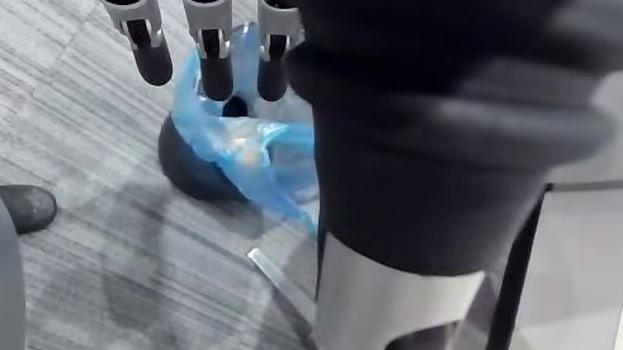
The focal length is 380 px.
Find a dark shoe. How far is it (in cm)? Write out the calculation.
Location: (31, 204)
Endpoints: (20, 186), (42, 228)
Span in pixels = √((42 - 20)² + (228 - 186)²) = 47 px
Real span ≈ 6.3 cm
Distance = focal length · real span / span in pixels = 380 · 6.3 / 47 = 50.9 cm
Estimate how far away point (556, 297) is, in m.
0.855
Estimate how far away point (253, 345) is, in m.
0.647
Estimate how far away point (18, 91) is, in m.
0.517
